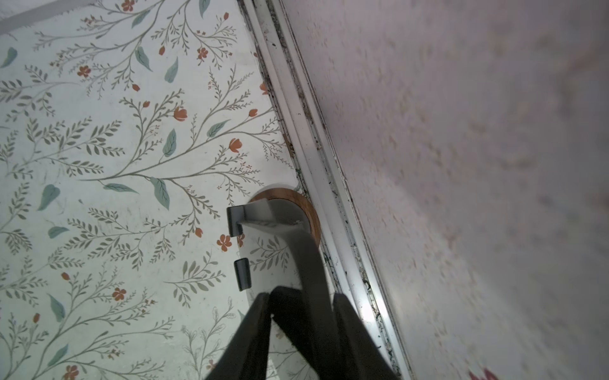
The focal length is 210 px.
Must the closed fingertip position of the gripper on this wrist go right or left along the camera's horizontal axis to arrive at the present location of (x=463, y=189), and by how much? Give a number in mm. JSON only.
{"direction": "right", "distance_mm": 77}

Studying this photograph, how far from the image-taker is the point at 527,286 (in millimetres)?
84

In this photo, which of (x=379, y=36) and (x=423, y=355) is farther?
(x=423, y=355)

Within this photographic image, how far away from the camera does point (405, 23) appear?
3.98 inches

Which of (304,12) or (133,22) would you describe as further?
(133,22)

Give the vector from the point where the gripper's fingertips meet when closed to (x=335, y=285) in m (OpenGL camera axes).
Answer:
(0.040, -0.063, -0.161)

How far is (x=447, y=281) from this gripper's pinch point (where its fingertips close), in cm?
10.3

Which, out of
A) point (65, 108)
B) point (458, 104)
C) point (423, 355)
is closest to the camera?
point (458, 104)

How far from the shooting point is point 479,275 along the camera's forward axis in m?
0.11

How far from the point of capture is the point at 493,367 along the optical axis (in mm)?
120

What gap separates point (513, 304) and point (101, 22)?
1.459 feet

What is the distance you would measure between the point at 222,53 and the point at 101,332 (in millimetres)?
326

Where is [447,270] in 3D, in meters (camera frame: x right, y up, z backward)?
(0.090, -0.051, -0.133)

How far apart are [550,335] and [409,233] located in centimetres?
8.7

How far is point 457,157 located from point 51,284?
39.3cm

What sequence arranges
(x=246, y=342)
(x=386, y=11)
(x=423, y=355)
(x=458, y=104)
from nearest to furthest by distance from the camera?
(x=246, y=342) → (x=458, y=104) → (x=386, y=11) → (x=423, y=355)

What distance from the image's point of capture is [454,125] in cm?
9.3

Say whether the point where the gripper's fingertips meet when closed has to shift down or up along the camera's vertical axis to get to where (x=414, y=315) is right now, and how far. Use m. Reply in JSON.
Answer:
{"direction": "down", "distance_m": 0.069}

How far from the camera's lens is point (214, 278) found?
238mm

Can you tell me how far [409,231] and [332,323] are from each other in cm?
12.6

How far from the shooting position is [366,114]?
172 millimetres

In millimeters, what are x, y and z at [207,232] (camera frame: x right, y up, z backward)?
(-109, -51, -242)

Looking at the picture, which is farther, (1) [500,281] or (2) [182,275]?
(2) [182,275]

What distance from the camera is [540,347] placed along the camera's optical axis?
8.7 cm

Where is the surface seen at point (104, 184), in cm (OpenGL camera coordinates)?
(-22.8, -0.1, -24.4)

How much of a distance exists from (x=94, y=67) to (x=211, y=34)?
144 mm

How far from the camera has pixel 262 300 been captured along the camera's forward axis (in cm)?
8.6
